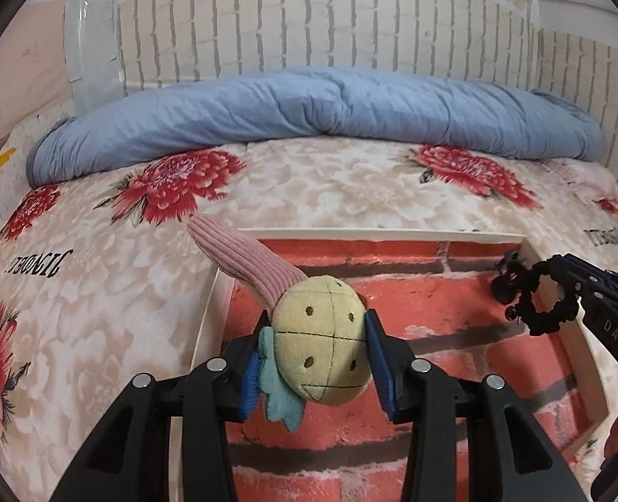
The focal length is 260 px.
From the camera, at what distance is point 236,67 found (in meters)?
0.719

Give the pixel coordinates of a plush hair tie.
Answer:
[320,355]

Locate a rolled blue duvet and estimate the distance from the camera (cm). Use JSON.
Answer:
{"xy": [318, 109], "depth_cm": 46.9}

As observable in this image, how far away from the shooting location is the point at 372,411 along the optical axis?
0.141 meters

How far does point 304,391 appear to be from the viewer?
9.0 cm

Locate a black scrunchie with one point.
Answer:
[546,298]

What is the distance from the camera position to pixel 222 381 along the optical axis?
0.070m

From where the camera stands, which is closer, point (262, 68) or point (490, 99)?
point (490, 99)

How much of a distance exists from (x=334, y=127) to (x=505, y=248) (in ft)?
1.326

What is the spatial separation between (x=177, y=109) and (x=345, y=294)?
57.1 cm

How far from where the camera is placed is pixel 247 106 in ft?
1.510

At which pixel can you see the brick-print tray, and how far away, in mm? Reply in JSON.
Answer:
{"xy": [477, 237], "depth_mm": 230}

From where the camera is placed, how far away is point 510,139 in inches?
18.44

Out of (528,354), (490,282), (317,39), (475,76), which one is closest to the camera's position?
(528,354)

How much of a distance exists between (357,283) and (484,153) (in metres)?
0.573

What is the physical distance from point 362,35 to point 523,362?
99.7 cm

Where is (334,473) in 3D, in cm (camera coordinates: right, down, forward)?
(1.4, 13.3, 11.1)

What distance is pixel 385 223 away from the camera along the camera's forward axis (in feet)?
0.936

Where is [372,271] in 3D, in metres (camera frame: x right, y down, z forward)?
(0.059, 0.019, 0.232)

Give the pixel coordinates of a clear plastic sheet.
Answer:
[91,50]

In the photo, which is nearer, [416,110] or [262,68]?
[416,110]

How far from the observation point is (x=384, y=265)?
0.784 ft

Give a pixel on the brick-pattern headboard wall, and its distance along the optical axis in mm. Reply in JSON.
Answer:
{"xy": [318, 34], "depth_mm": 654}
